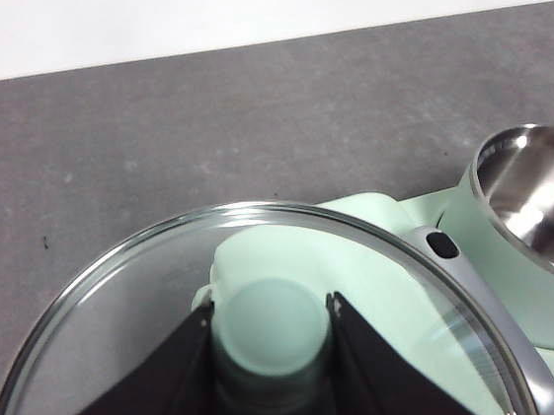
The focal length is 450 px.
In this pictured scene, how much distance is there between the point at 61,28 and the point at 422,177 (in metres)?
0.473

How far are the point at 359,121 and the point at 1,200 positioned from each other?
1.366 ft

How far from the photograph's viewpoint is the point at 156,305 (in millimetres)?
173

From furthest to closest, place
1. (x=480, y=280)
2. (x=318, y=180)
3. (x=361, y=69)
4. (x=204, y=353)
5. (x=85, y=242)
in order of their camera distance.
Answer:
(x=361, y=69) → (x=318, y=180) → (x=85, y=242) → (x=480, y=280) → (x=204, y=353)

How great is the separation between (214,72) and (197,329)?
1.862 ft

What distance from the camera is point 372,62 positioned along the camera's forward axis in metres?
0.662

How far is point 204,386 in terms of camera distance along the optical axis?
0.299 feet

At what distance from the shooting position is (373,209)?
371mm

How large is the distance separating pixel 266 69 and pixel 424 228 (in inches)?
15.47

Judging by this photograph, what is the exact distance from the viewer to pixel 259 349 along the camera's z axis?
103mm

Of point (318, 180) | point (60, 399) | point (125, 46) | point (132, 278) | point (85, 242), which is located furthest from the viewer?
point (125, 46)

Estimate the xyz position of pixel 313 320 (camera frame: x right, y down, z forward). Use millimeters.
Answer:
(9, 27, 109)

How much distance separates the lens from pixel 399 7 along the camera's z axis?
724 millimetres

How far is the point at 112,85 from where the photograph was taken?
0.581 meters

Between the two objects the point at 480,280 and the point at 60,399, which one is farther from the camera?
the point at 480,280

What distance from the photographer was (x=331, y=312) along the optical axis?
107mm

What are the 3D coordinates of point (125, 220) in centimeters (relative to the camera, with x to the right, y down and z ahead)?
(-15.2, 1.3, 45.0)

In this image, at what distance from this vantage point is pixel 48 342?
152 mm

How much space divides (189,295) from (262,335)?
78 millimetres

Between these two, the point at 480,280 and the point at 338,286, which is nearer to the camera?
the point at 338,286

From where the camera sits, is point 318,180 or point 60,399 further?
point 318,180

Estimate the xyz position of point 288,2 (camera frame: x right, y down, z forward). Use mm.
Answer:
(17, -295, 643)

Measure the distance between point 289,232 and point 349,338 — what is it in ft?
0.318
